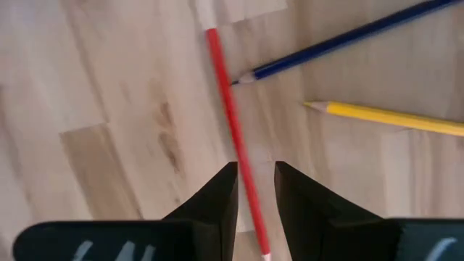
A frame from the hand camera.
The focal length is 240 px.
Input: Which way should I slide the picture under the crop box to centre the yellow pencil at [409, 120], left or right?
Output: Left
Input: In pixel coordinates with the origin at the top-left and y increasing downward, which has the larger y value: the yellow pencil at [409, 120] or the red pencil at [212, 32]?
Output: The yellow pencil
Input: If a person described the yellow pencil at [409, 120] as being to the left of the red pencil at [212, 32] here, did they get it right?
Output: No
